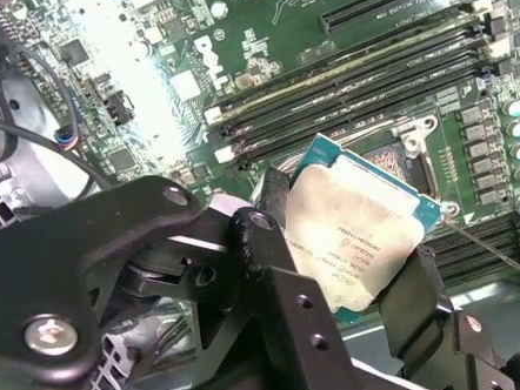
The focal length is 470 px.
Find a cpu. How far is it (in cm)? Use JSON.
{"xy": [354, 235], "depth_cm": 14.2}
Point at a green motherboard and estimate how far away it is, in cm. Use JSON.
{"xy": [245, 28], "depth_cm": 23.5}
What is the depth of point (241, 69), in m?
0.244
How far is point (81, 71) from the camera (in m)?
0.243
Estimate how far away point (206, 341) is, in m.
0.106
